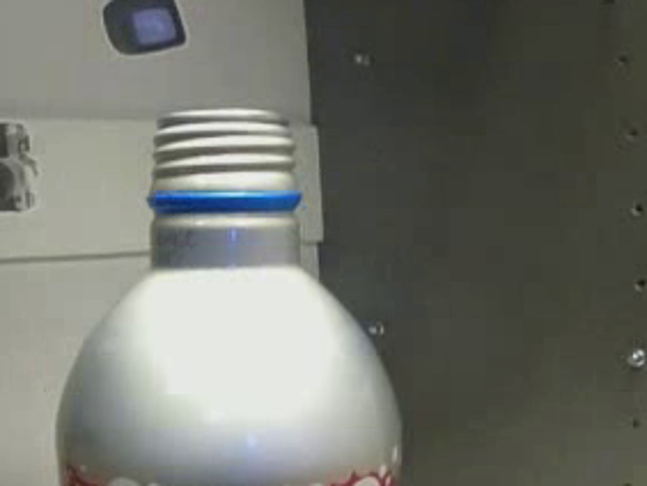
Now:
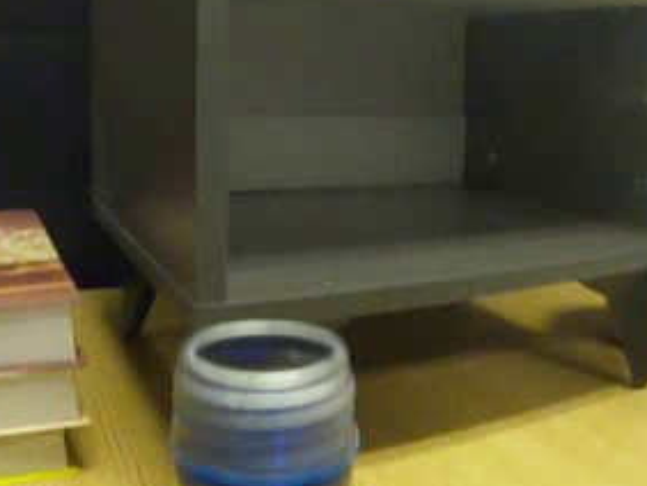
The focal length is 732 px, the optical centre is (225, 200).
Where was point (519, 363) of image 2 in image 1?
out of view
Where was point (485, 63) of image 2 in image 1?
hidden
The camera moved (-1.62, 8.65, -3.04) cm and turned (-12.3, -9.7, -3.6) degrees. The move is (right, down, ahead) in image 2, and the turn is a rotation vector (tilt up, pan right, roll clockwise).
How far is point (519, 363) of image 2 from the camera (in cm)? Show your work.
Same point in image 1: out of view, so can't triangulate
Depth by eye ≈ 26.6 cm
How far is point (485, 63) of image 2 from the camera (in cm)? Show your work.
Same point in image 1: hidden, so can't triangulate
Depth by eye ≈ 30.9 cm
